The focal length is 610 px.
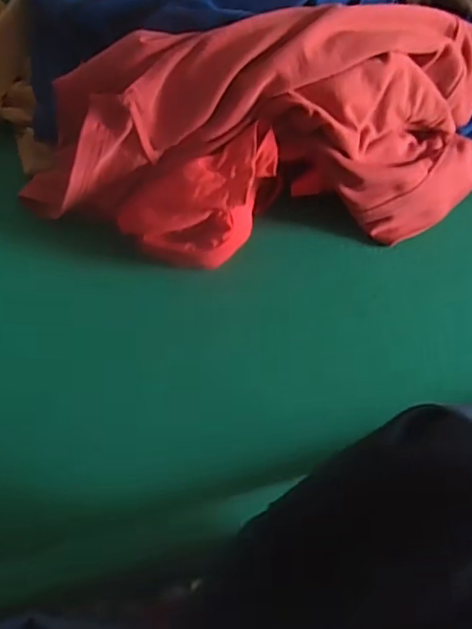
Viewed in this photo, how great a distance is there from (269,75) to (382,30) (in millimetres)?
89

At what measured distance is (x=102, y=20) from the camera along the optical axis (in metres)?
0.515

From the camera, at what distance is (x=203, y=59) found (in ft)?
1.429

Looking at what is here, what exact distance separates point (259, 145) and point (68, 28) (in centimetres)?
20.1

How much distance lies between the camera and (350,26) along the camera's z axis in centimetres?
44.0

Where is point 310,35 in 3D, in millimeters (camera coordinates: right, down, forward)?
(53, -197, 434)

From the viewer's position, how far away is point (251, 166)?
456 millimetres

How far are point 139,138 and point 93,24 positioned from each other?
0.442ft

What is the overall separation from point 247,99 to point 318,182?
93 mm

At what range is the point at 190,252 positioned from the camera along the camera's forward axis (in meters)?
0.462

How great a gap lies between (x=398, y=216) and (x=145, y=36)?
23.4cm

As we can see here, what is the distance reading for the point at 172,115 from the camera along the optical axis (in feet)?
1.481

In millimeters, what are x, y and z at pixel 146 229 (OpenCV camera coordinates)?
(-68, -64, 458)

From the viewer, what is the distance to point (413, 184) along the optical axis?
1.565 ft

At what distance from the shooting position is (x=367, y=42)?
44.4cm

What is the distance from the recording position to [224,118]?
452 millimetres

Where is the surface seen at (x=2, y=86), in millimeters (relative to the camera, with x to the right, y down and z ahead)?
(-213, -207, 560)

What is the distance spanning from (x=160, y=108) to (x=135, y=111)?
0.019 metres
